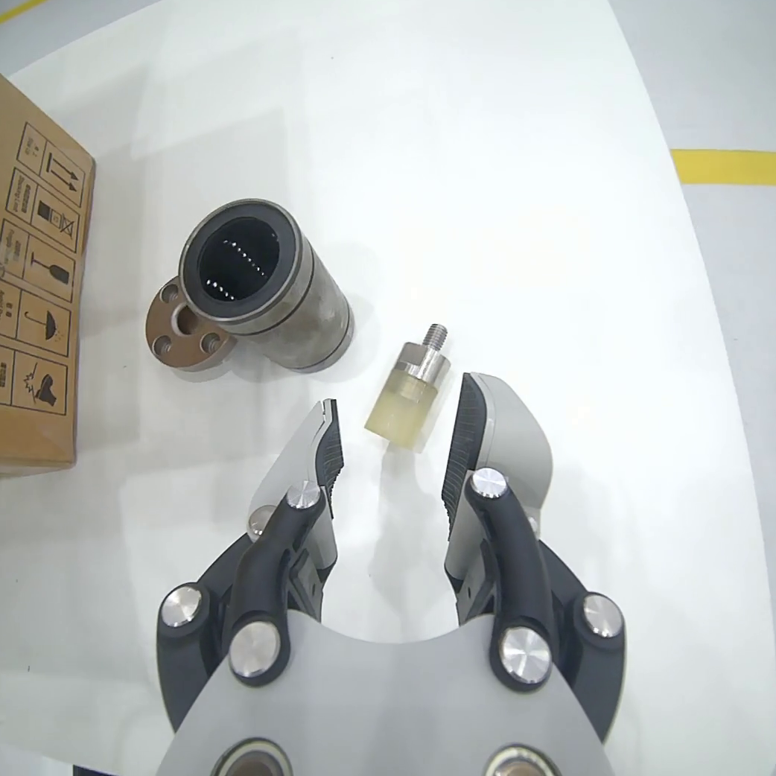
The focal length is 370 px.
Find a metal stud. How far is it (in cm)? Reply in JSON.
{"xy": [412, 386], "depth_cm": 16.9}
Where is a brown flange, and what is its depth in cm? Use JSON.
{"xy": [179, 334], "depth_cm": 19.5}
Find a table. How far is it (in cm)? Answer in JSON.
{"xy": [519, 213], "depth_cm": 19.7}
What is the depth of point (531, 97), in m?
0.21
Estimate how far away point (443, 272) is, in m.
0.20
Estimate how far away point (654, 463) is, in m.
0.16
